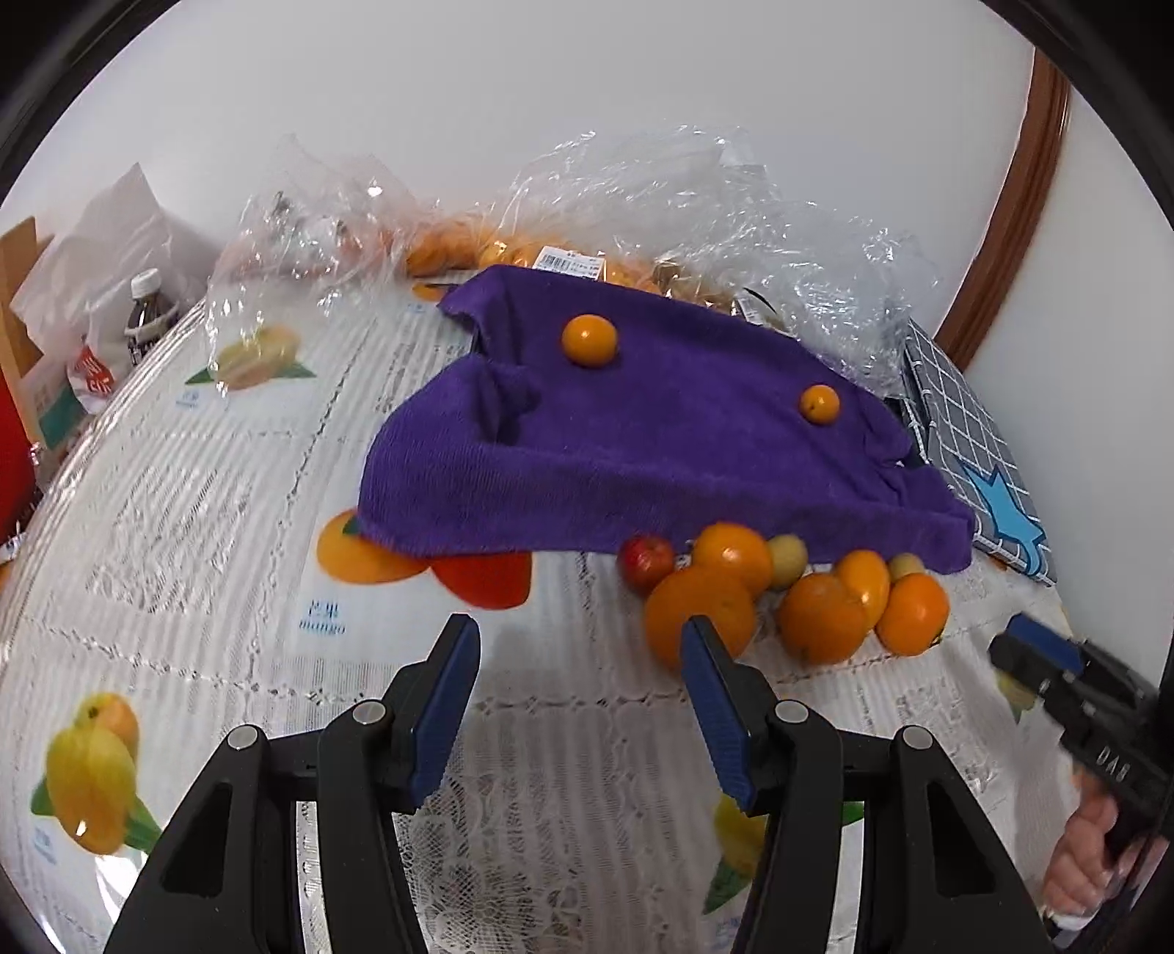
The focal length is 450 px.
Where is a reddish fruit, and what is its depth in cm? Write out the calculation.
Position in the image: (646, 558)
Edge pixels: (623, 580), (666, 540)
Size in the image = √((666 − 623)² + (580 − 540)²) = 59 px
Real size ≈ 2.3 cm
Distance = focal length × real size ÷ size in the image = 450 × 2.3 ÷ 59 = 17.5 cm
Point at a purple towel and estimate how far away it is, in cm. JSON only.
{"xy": [470, 468], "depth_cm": 15.5}
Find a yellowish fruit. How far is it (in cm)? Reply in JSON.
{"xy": [789, 551], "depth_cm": 18.8}
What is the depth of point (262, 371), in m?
0.203
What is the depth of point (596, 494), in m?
0.169
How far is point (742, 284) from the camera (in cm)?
35.6
